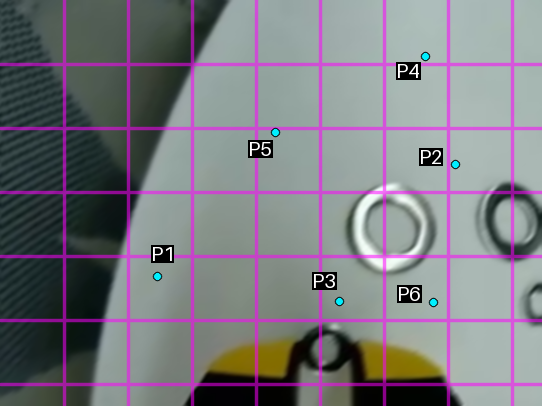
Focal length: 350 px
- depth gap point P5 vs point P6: 0.029 metres
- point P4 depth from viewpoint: 0.157 metres
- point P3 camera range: 0.127 metres
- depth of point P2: 0.138 metres
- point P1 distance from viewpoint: 0.138 metres
